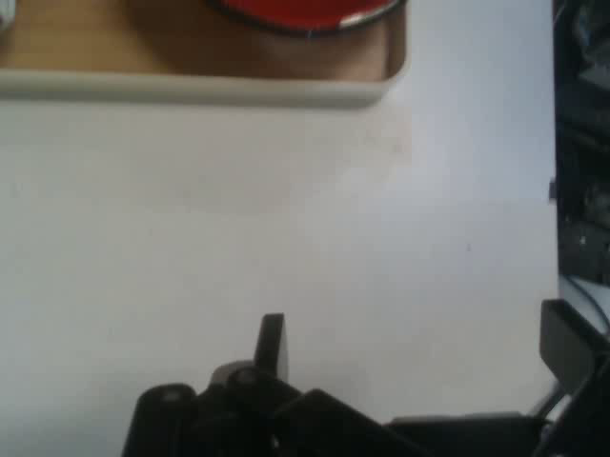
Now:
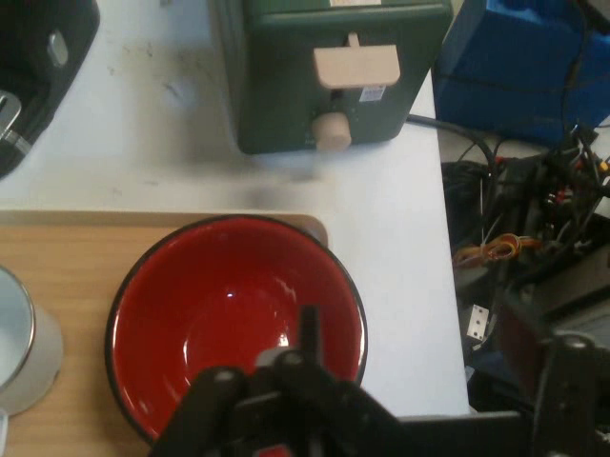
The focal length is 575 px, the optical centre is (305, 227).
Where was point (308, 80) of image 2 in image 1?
out of view
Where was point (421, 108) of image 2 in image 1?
out of view
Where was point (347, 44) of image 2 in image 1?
out of view
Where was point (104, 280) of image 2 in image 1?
out of view
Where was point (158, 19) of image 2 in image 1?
out of view
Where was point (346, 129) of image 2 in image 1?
out of view
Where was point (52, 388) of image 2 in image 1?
out of view
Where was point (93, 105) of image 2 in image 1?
out of view
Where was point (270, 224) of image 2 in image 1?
out of view
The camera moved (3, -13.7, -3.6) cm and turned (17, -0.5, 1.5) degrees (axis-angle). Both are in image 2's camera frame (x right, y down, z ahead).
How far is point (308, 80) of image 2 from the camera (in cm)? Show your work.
Match in image 1: out of view, so can't triangulate
Estimated depth ≈ 37.9 cm
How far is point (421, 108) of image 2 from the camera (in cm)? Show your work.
Match in image 1: out of view, so can't triangulate
Estimated depth ≈ 50.6 cm
